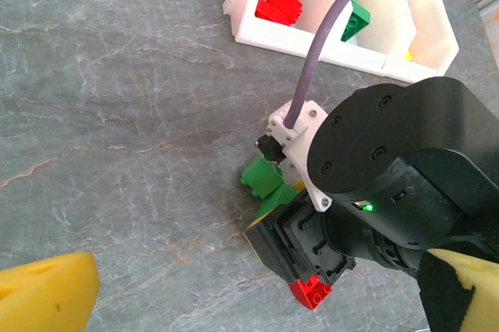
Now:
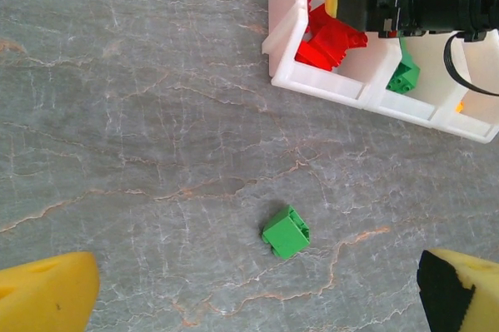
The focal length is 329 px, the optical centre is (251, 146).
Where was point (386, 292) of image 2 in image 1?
hidden
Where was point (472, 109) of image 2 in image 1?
[419, 56]
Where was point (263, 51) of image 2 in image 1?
[224, 11]
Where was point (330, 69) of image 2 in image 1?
[289, 24]
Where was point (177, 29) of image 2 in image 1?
out of view
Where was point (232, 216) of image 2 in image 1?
[211, 164]
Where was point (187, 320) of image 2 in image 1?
[181, 257]
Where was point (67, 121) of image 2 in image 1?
[43, 85]
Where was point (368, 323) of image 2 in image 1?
hidden
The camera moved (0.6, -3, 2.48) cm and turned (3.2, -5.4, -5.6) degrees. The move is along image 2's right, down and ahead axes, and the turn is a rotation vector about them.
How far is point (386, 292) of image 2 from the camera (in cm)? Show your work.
Same point in image 1: hidden, so can't triangulate
Estimated depth ~ 34.4 cm
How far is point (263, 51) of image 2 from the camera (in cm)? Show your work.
Same point in image 1: (224, 11)
Lens distortion: small
Without the rotation = (224, 11) rotated by (-3.2, 5.4, 5.6) degrees = (267, 32)
Disparity in y = 32 - 51 = -19 px
Pixels from centre = 32 - 146 = -114 px
Depth = (focal length * move down - pixels from centre * move ahead) / disparity = (329 * (-3) - (-114) * 2.48) / (-19) = (-987 - (-282.72)) / (-19) = -704.28 / (-19) = 37.1 cm
